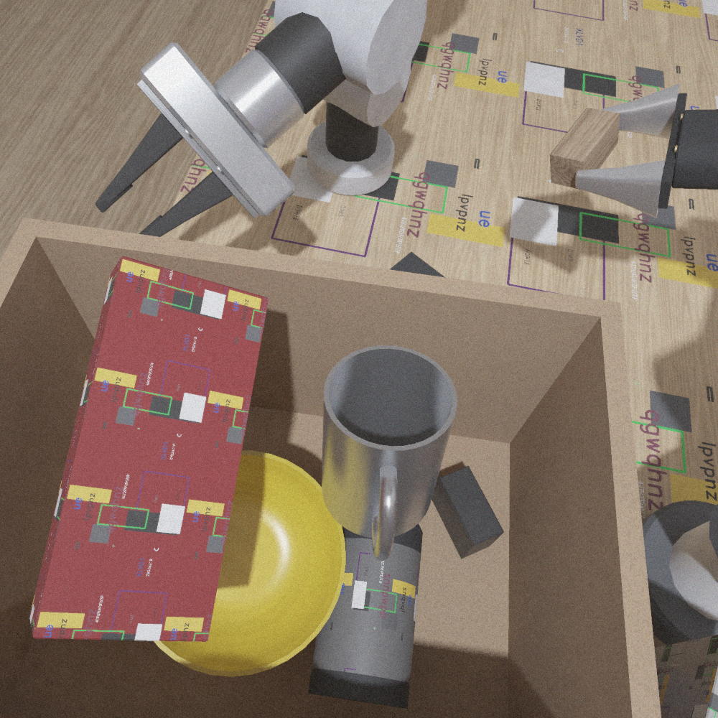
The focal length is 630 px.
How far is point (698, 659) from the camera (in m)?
0.38
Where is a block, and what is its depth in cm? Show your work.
Position in the image: (584, 146)
Edge pixels: (557, 183), (613, 112)
Apparent size = sqrt((613 - 557)^2 + (183 - 112)^2) = 90 px
Physical size ≈ 6.4 cm
Depth = focal length * physical size / apparent size = 630 * 6.4 / 90 = 44.8 cm
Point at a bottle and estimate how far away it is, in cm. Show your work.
Position in the image: (371, 625)
Edge pixels: (335, 605), (415, 616)
Apparent size = sqrt((415 - 335)^2 + (616 - 605)^2) = 81 px
Physical size ≈ 5.6 cm
Depth = focal length * physical size / apparent size = 630 * 5.6 / 81 = 43.6 cm
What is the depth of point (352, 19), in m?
0.44
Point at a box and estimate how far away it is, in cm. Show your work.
Position in the image: (151, 461)
Edge pixels: (116, 639), (201, 278)
Apparent size = sqrt((201 - 116)^2 + (639 - 278)^2) = 371 px
Physical size ≈ 18.9 cm
Depth = focal length * physical size / apparent size = 630 * 18.9 / 371 = 32.1 cm
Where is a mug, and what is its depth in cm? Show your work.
Position in the image: (387, 415)
Edge pixels: (353, 531), (404, 347)
Apparent size = sqrt((404 - 353)^2 + (531 - 347)^2) = 191 px
Physical size ≈ 12.9 cm
Depth = focal length * physical size / apparent size = 630 * 12.9 / 191 = 42.5 cm
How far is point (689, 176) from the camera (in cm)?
42.7
